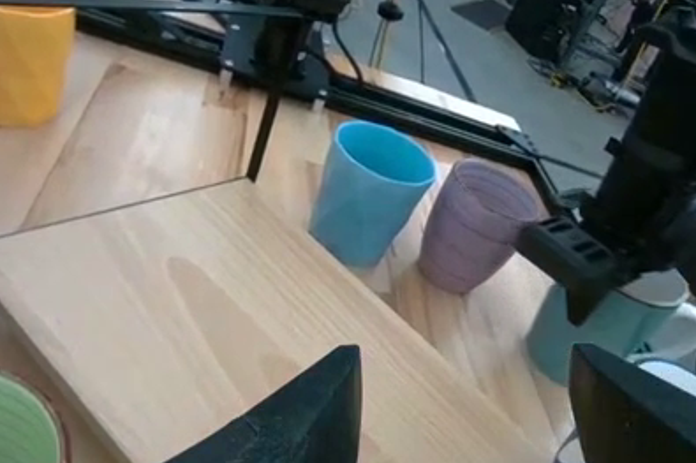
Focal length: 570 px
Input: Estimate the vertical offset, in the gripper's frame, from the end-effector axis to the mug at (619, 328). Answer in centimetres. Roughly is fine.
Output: down 15 centimetres
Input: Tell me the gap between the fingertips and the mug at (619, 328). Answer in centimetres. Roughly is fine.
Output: 37 centimetres
